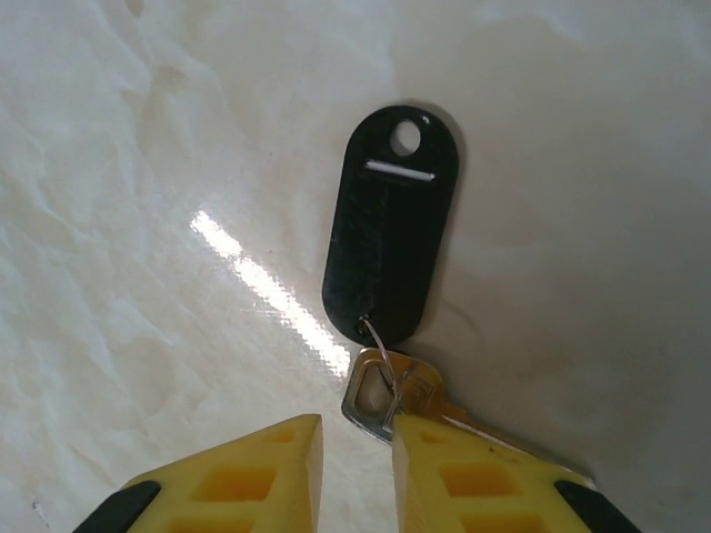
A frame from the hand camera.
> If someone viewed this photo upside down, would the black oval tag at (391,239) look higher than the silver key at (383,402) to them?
No
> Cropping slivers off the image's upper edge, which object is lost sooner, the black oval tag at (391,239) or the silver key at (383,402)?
The black oval tag
